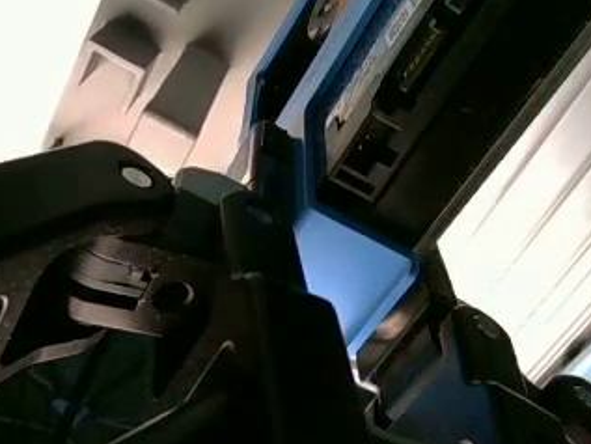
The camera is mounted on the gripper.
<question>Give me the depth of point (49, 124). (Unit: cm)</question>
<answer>It's 51.0cm away.</answer>
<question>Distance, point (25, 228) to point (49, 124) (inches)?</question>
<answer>Estimated: 17.7in.</answer>
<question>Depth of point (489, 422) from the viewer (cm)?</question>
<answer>Roughly 10.0cm.</answer>
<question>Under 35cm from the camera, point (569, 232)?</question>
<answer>No</answer>
